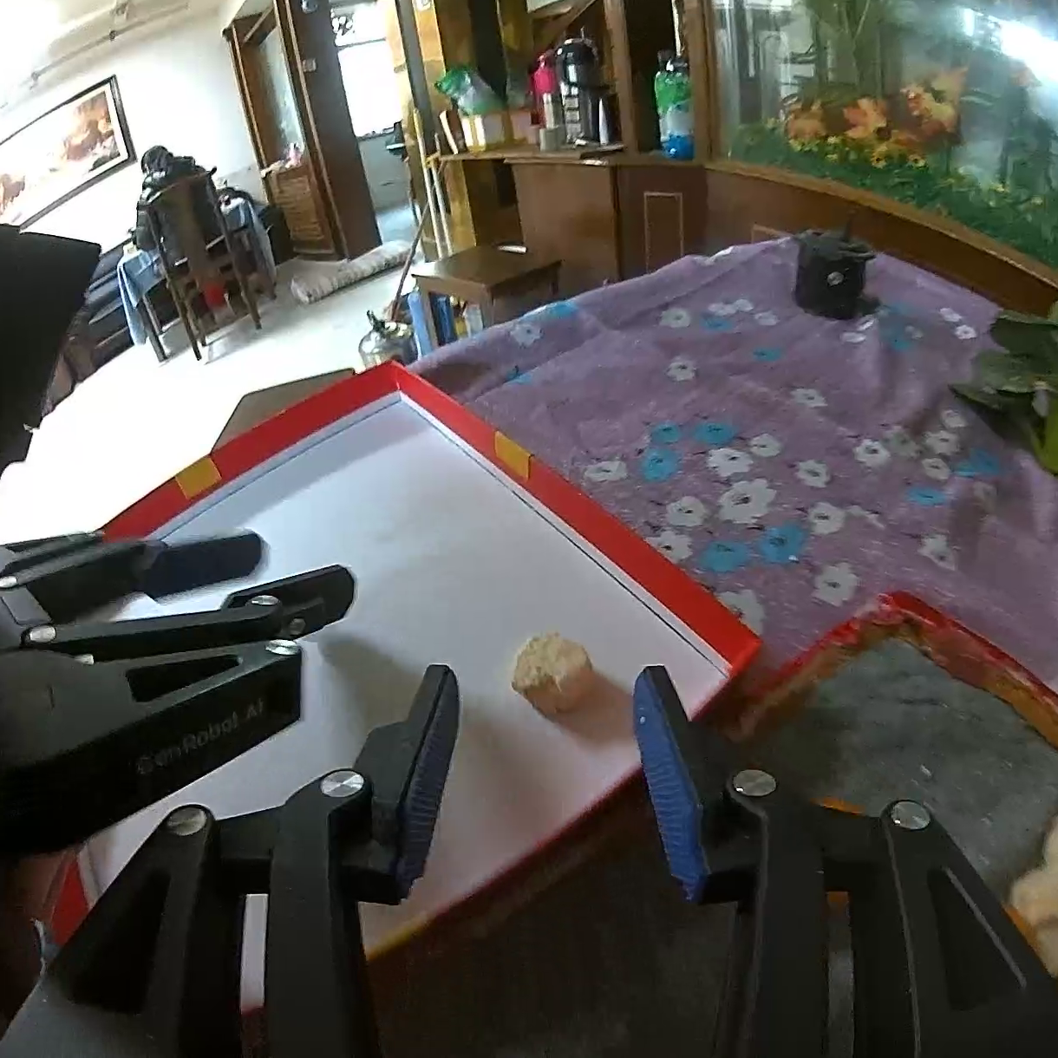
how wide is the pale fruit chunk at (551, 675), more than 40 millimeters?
no

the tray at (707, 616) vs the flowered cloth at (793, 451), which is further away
The flowered cloth is more distant.

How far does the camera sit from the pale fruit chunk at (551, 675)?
It's 16.5 centimeters away.

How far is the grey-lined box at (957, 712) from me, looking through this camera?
It's 14.0 centimeters away.

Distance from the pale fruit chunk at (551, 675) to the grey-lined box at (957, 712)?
Estimated: 14.8 centimeters.

